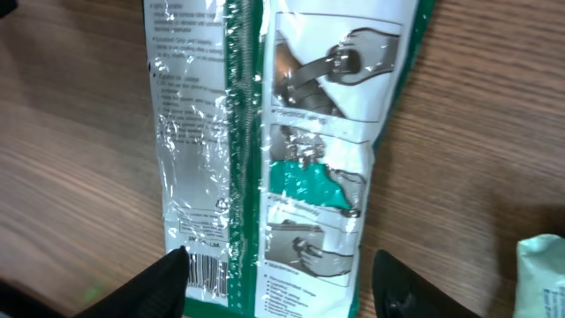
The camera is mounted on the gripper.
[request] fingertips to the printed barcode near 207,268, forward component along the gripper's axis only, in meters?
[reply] 0.075 m
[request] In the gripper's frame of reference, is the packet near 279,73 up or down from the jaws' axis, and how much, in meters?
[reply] Up by 0.053 m
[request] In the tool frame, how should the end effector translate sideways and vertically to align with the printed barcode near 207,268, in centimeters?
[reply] Left by 5.0 cm / down by 8.0 cm
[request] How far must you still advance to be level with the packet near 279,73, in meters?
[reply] 0.058 m
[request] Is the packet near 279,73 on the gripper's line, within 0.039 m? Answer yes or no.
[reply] No
